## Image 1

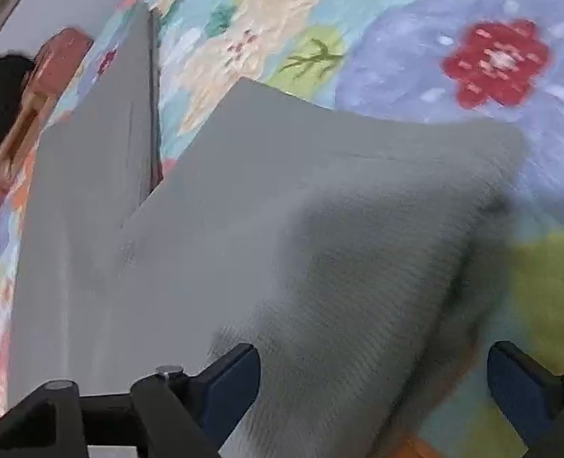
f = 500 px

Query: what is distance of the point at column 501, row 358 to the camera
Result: 11.3 centimetres
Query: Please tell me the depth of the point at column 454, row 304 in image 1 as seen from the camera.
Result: 14.7 centimetres
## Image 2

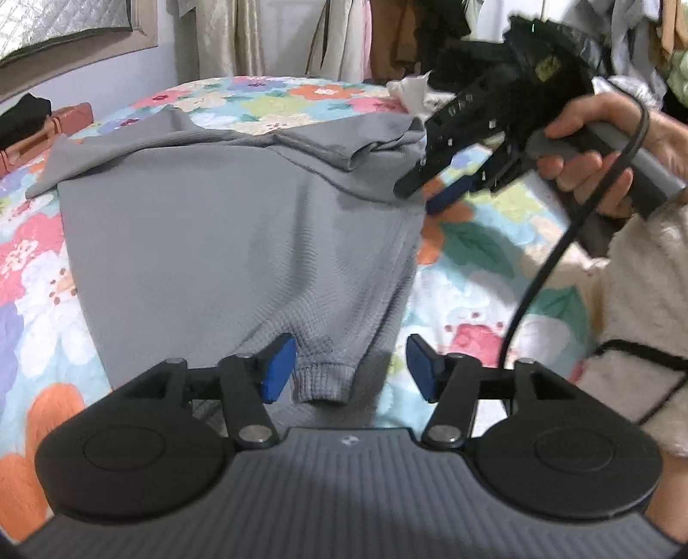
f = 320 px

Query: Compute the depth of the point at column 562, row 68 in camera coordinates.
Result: 14.7 centimetres
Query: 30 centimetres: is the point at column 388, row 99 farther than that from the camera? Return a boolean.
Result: True
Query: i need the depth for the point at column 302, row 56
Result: 123.0 centimetres
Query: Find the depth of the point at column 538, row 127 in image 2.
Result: 19.2 centimetres
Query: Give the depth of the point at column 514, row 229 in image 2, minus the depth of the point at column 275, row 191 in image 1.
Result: 11.9 centimetres
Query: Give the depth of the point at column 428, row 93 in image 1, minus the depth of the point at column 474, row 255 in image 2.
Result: -9.8 centimetres
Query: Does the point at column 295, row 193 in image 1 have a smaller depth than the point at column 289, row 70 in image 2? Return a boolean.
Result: True
